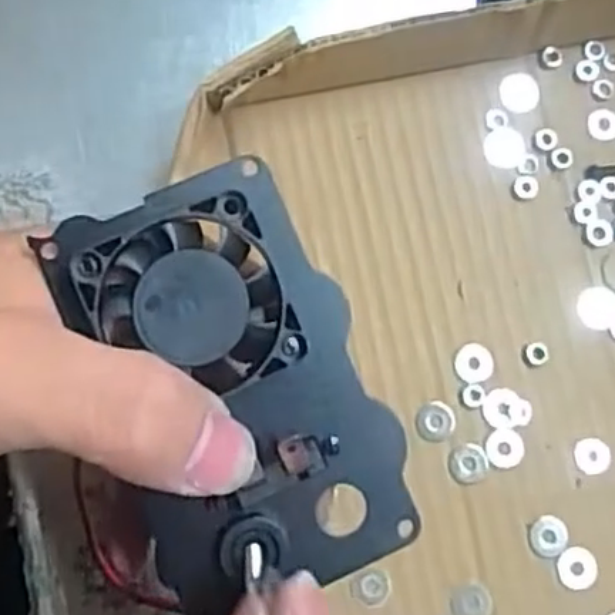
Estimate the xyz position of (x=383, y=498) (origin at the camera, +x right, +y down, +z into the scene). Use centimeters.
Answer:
(1.7, 4.1, 20.1)

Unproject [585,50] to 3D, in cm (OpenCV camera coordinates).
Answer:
(9.4, -8.6, 29.2)

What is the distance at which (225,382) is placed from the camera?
188 millimetres

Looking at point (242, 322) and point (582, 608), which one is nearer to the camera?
point (242, 322)

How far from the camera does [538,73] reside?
29.3 cm

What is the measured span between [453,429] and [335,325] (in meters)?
0.098

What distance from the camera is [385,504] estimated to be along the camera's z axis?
0.201 meters

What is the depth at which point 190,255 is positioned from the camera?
0.186 m

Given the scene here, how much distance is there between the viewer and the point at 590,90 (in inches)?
11.50

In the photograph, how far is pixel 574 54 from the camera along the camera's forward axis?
0.292 meters

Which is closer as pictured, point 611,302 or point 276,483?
point 276,483

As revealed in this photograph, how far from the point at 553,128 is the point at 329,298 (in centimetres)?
13.2

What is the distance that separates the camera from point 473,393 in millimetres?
283

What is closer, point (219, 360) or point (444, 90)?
point (219, 360)

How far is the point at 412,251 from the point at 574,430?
0.075 meters

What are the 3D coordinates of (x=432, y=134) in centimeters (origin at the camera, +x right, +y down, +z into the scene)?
(4.1, -5.8, 29.0)

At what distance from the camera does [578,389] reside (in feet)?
0.936

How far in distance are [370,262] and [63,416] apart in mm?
142

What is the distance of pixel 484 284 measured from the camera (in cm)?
28.8

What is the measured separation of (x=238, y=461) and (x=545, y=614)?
142 mm

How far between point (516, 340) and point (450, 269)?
0.099ft
